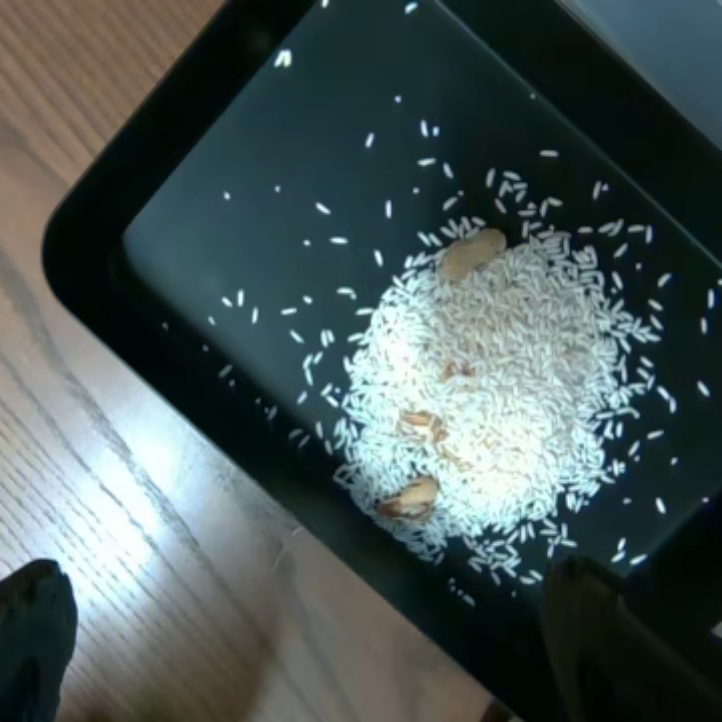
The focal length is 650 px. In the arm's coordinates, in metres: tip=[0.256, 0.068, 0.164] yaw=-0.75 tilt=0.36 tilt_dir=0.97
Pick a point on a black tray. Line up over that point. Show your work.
Black tray: pixel (494, 69)
Spot straight below the gripper: (323, 404)
Offset right in the picture ≈ 0.063 m
Offset up in the picture ≈ 0.131 m
Picture right, in the arm's axes = (cos(yaw), sin(yaw)) = (cos(-0.75), sin(-0.75)) = (0.732, -0.682)
Picture up, in the arm's axes = (-sin(yaw), cos(yaw)) = (0.682, 0.732)
Move = offset right × picture right + offset up × picture up = 0.063 × (0.732, -0.682) + 0.131 × (0.682, 0.732) = (0.135, 0.053) m
Goal = tip + move = (0.256, 0.068) + (0.135, 0.053) = (0.391, 0.121) m
Length of the move = √(0.135² + 0.053²) = 0.145 m
Lined up before the move (within 0.02 m)? 0.145 ≥ 0.02, so no
